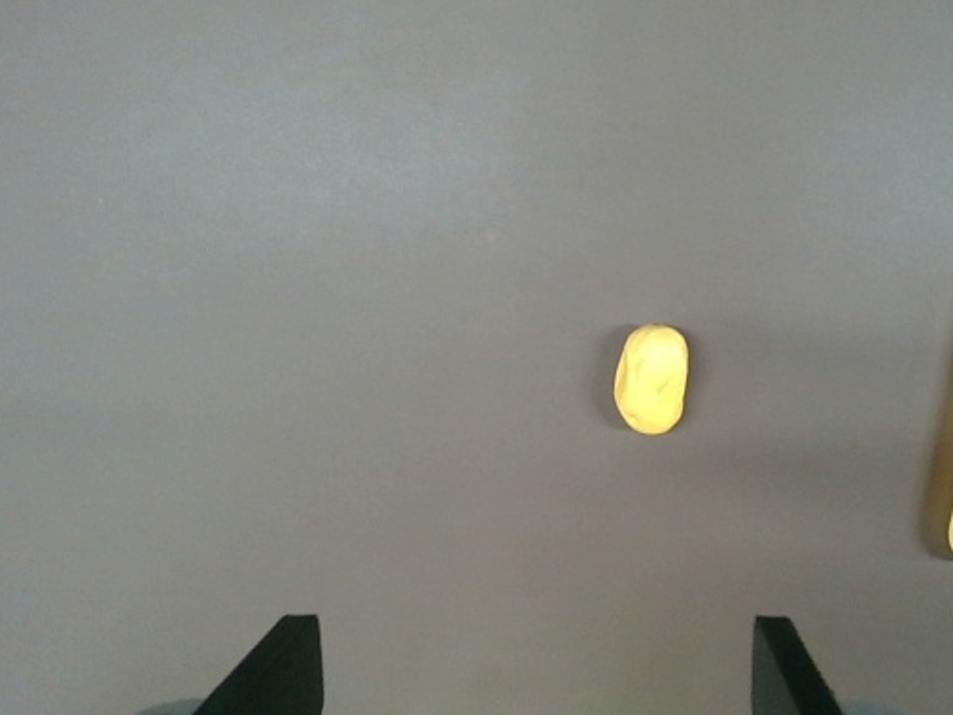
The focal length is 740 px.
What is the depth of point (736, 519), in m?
0.64
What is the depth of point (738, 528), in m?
0.65
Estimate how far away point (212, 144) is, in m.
0.58
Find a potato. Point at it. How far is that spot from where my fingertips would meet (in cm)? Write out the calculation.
Where the fingertips would meet: pixel (538, 665), depth ~ 16.4 cm
Potato: pixel (651, 379), depth ~ 56.3 cm
Ahead = object depth - fingertip depth = 56.3 - 16.4 = 39.9 cm
Right of the fingertips ~ 6.2 cm
Down from the fingertips ~ -6.9 cm
Total distance = sqrt(ahead**2 + right**2 + down**2) = sqrt(39.9**2 + 6.2**2 + (-6.9)**2) = 41.0 cm
